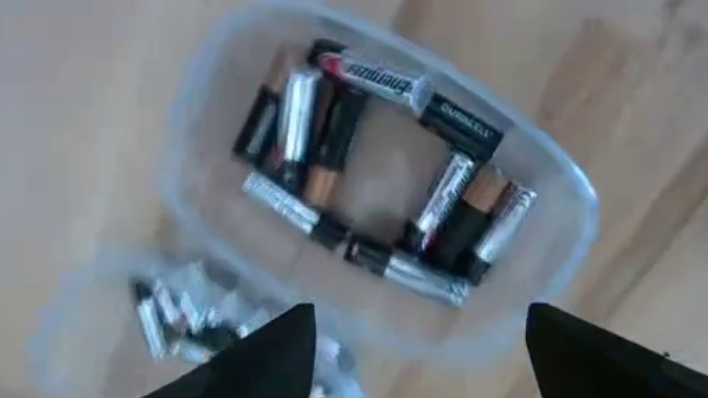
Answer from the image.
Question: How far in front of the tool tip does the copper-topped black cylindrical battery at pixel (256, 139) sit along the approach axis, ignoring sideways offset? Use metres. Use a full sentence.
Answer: The fingertips would draw level with the copper-topped black cylindrical battery at pixel (256, 139) after a forward move of 0.108 metres.

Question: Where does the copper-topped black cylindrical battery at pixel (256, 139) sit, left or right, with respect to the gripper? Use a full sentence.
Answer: Relative to the gripper, the copper-topped black cylindrical battery at pixel (256, 139) is on the left.

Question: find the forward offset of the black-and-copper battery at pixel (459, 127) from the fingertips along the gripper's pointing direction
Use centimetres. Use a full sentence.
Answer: The forward offset of the black-and-copper battery at pixel (459, 127) from the gripper's fingertips along the gripper's pointing direction is 9.3 centimetres.

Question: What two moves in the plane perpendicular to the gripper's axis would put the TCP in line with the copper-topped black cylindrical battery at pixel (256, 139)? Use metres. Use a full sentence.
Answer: The sideways and vertical offset from the gripper's axis to the copper-topped black cylindrical battery at pixel (256, 139) is 0.067 metres to the left and 0.032 metres up.

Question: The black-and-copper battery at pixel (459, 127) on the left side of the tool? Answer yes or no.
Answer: no

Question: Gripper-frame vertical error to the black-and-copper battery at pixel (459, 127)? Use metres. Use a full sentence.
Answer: For the arm to point straight at the black-and-copper battery at pixel (459, 127), its up/down shift in gripper coordinates is 0.039 metres up.

